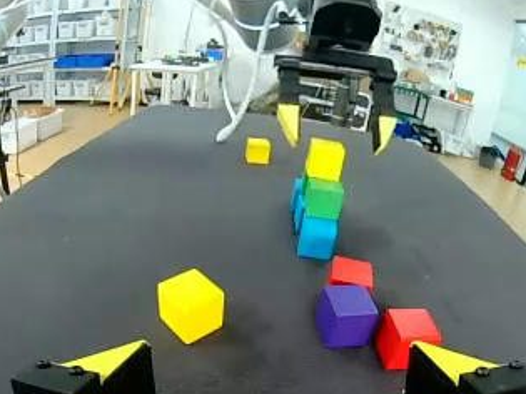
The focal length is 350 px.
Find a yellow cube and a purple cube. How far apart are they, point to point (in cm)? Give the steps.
Yellow cube: pixel (191, 304), depth ≈ 19.5 cm
Purple cube: pixel (348, 316), depth ≈ 21.0 cm
Gap in the image plane ≈ 9.3 cm
Depth gap = 21.0 − 19.5 = 1.5 cm
Straight-line distance = √(gap in the image plane² + depth gap²) = √(9.3² + 1.5²) = 9.4 cm
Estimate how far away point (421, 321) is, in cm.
21.3
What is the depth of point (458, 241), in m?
0.400
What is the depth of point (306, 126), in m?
0.793
